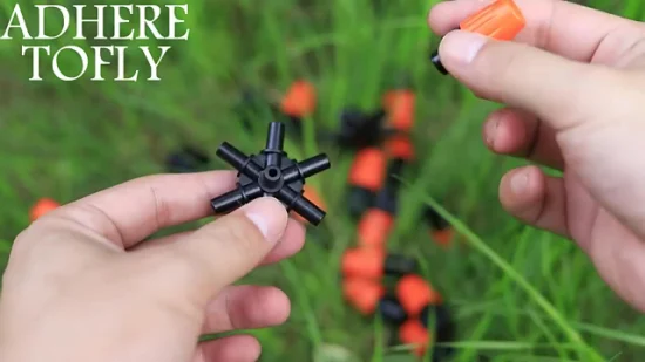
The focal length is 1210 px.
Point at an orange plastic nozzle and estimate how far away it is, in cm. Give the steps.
Position in the image: (415, 294)
Edges: (396, 285), (438, 304)
Span in the image = sqrt((438 - 396)^2 + (304 - 285)^2) = 46 px
Actual span: about 1.9 cm
Distance = focal length * actual span / span in the image = 1210 * 1.9 / 46 = 50.0 cm
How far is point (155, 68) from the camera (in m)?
0.579
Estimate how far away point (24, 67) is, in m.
0.585
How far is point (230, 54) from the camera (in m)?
0.591
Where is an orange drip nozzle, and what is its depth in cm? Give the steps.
Position in the image: (374, 227)
Edges: (367, 245), (382, 210)
Span in the image = sqrt((382 - 367)^2 + (245 - 210)^2) = 38 px
Actual span: about 1.7 cm
Distance = focal length * actual span / span in the image = 1210 * 1.7 / 38 = 54.1 cm
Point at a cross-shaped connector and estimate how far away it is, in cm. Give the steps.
Position in the image: (271, 176)
Edges: (217, 155), (328, 168)
Span in the image = sqrt((328 - 217)^2 + (168 - 155)^2) = 112 px
Actual span: about 3.9 cm
Distance = focal length * actual span / span in the image = 1210 * 3.9 / 112 = 42.1 cm
